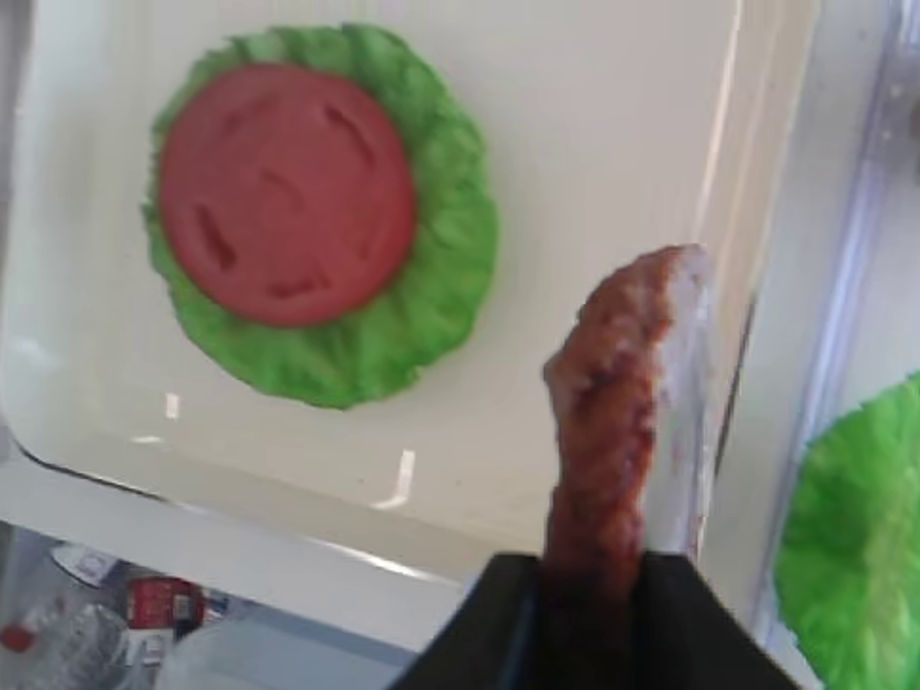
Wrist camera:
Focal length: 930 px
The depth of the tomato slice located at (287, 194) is 11.5 inches.
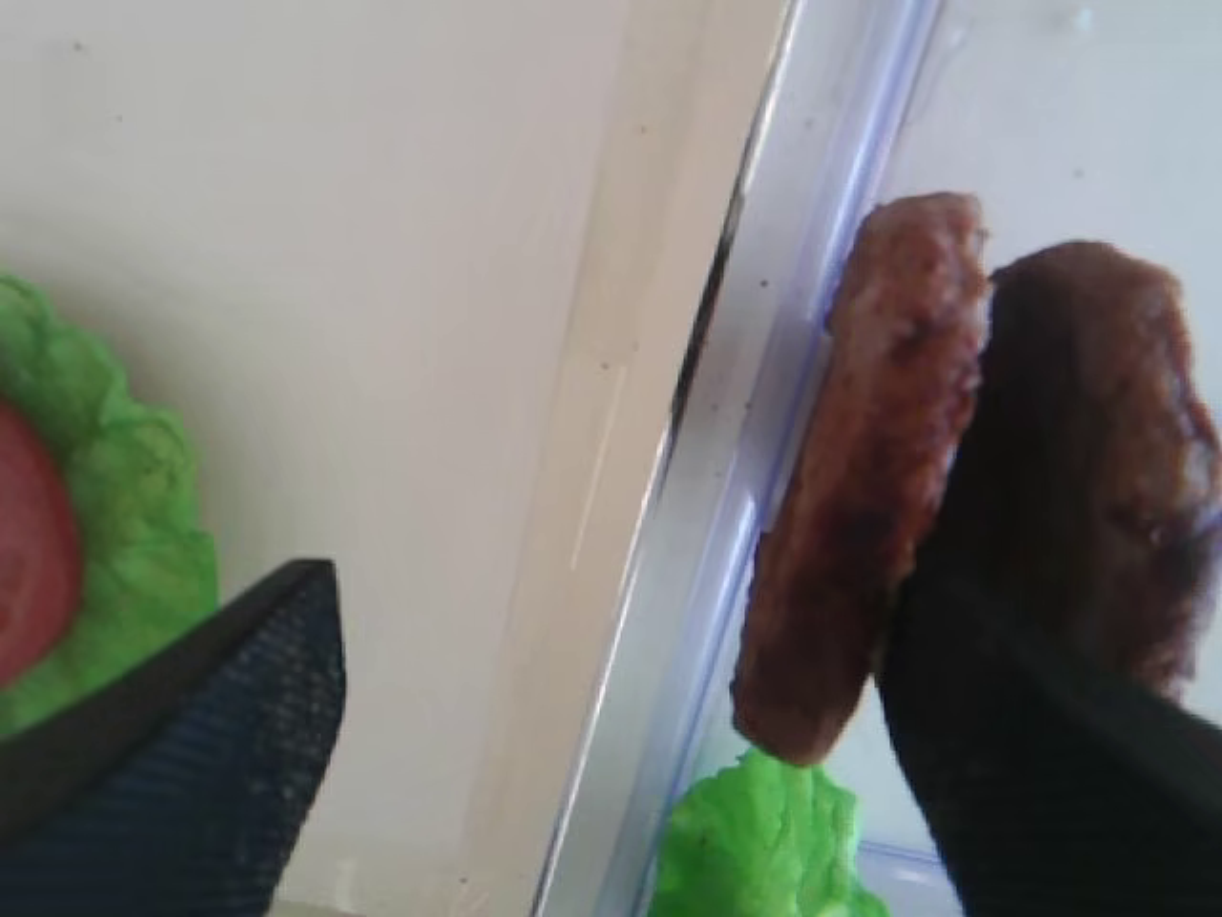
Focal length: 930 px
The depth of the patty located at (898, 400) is 4.3 inches.
